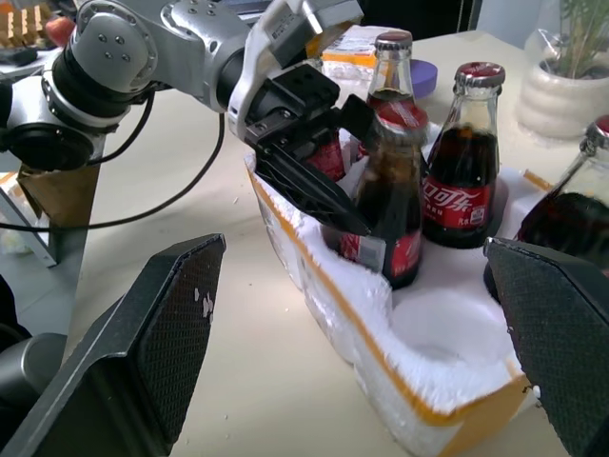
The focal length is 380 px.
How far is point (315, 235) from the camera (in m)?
0.237
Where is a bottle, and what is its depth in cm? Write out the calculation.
Pixel: (460, 181)
Edges: (451, 247), (476, 62)
Size in the image = sqrt((476 - 451)**2 + (247 - 62)**2) = 187 px
Real size ~ 12.8 cm
Distance = focal length * real size / size in the image = 380 * 12.8 / 187 = 26.0 cm
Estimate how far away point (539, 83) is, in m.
0.486
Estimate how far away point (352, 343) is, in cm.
22.8
